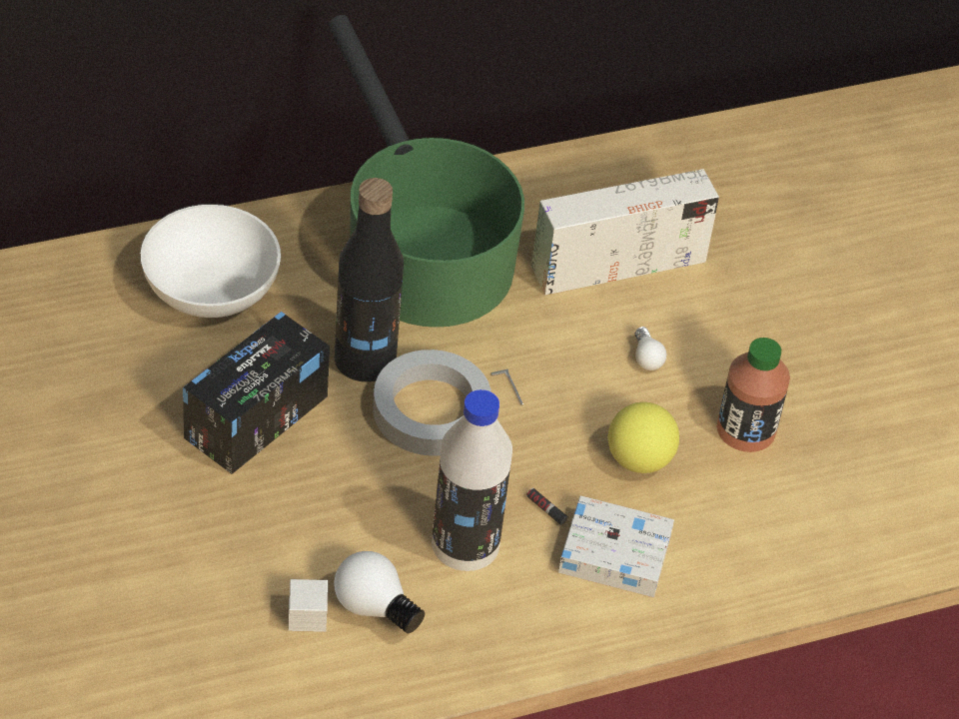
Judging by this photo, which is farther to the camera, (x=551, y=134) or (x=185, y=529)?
(x=551, y=134)

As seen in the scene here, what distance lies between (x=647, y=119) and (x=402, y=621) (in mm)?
958

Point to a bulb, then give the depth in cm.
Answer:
[649,351], 245.6 cm

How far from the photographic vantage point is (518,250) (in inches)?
101.17

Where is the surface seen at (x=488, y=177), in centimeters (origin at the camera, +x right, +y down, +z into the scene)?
(0.9, -18.2, 254.0)

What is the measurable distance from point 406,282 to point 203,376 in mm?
235

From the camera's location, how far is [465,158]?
8.334 feet

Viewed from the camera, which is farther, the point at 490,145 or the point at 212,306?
the point at 490,145

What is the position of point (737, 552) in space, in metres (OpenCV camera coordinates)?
(0.237, 0.177, 2.338)

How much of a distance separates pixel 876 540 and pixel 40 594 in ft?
2.51

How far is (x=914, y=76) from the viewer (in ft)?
9.14

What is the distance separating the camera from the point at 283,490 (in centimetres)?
234.6

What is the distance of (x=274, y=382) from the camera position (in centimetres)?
233.2

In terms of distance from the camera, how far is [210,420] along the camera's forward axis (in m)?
2.32

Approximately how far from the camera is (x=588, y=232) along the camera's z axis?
97.66 inches

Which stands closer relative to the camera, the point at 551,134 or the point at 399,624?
the point at 399,624

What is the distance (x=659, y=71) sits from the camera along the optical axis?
2.93 m

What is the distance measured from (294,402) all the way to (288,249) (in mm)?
230
